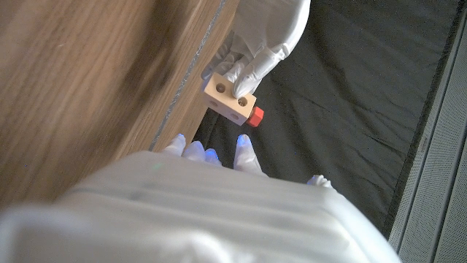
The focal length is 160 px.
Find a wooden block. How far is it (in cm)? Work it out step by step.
Location: (232, 108)
Endpoints: (205, 85), (250, 113)
Apparent span = sqrt((250 - 205)**2 + (113 - 85)**2) = 53 px
Actual span ~ 6.7 cm
Distance from the camera = focal length * actual span / apparent span = 160 * 6.7 / 53 = 20.2 cm
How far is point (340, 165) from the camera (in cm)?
63.5
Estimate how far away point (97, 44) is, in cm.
17.9
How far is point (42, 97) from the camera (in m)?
0.154
